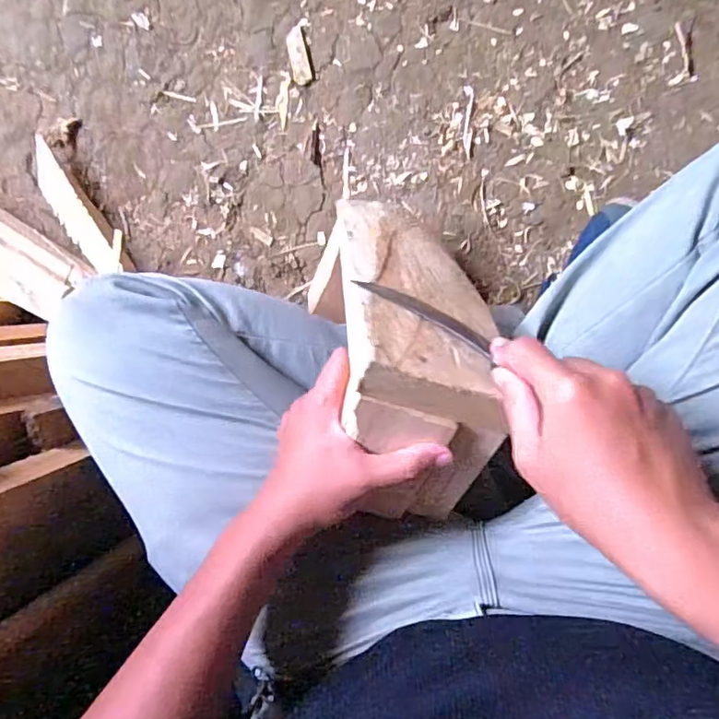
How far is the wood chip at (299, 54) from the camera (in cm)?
61.2
